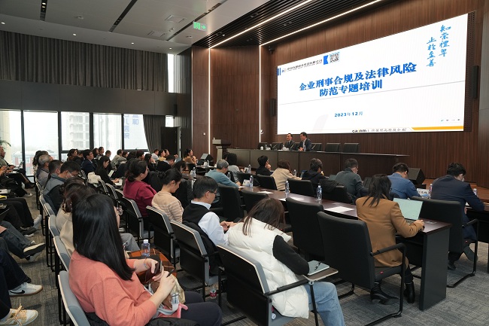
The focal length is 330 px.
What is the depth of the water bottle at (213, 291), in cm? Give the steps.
Opposite edges: (214, 284), (213, 299)
True span ≈ 15.6 cm
Apparent span = sqrt((214 - 213)^2 + (299 - 284)^2) = 15 px
Depth = focal length * true span / apparent span = 330 * 15.6 / 15 = 343.2 cm
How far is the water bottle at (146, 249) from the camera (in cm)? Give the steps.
Opposite edges: (146, 239), (146, 258)
True span ≈ 14.1 cm
Apparent span = 258 - 239 = 19 px
Depth = focal length * true span / apparent span = 330 * 14.1 / 19 = 244.9 cm
